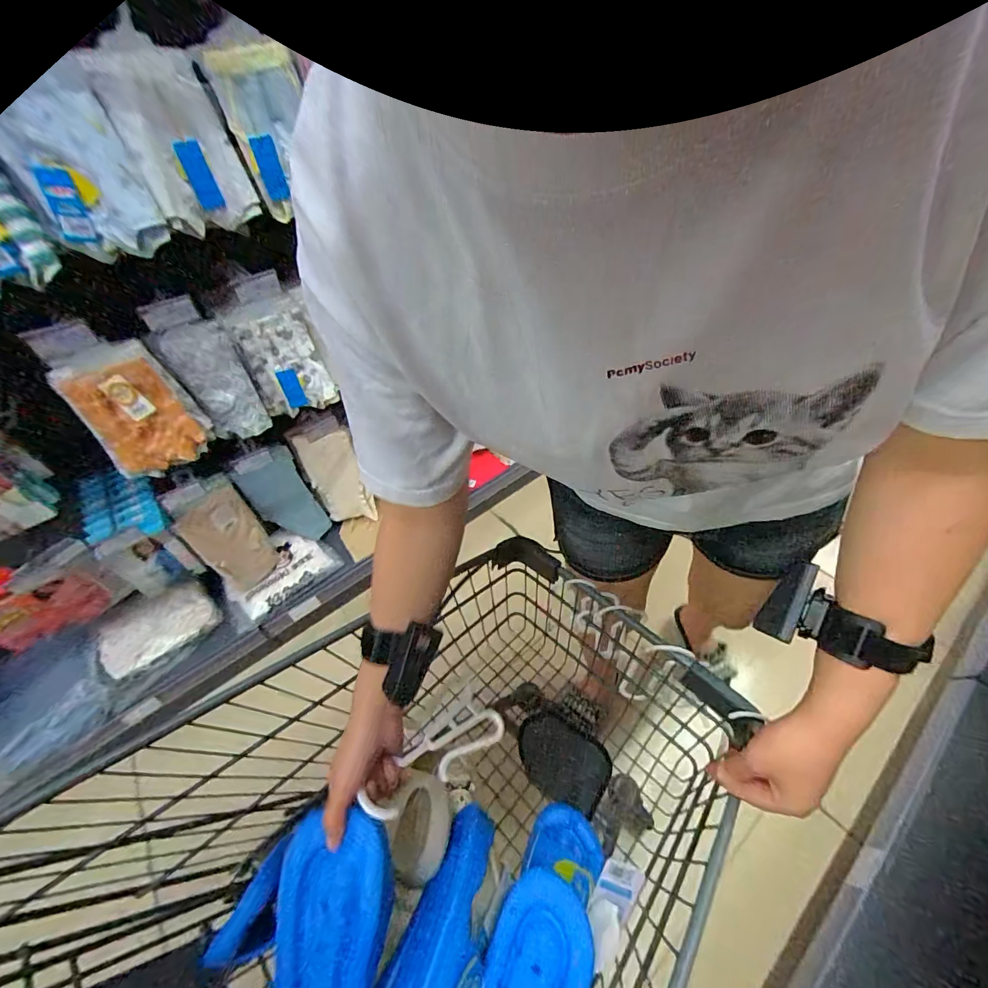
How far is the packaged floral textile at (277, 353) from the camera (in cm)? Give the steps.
Edge pixels: (244, 278), (295, 416)
Physical size ≈ 32.8 cm
Size in pixels = √((295 − 244)² + (416 − 278)²) = 147 px
Focal length ≈ 420 px
Distance from the camera = focal length × physical size / size in pixels = 420 × 32.8 / 147 = 93.7 cm
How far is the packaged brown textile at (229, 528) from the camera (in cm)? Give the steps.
Edge pixels: (186, 487), (260, 583)
Physical size ≈ 31.2 cm
Size in pixels = √((260 − 186)² + (583 − 487)²) = 121 px
Distance from the camera = focal length × physical size / size in pixels = 420 × 31.2 / 121 = 108.3 cm
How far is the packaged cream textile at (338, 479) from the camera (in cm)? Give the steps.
Edge pixels: (315, 425), (351, 519)
Physical size ≈ 29.7 cm
Size in pixels = √((351 − 315)² + (519 − 425)²) = 101 px
Distance from the camera = focal length × physical size / size in pixels = 420 × 29.7 / 101 = 123.5 cm
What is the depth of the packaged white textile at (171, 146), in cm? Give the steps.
Edge pixels: (123, 32), (226, 229)
Physical size ≈ 35.6 cm
Size in pixels = √((226 − 123)² + (229 − 32)²) = 222 px
Distance from the camera = focal length × physical size / size in pixels = 420 × 35.6 / 222 = 67.4 cm
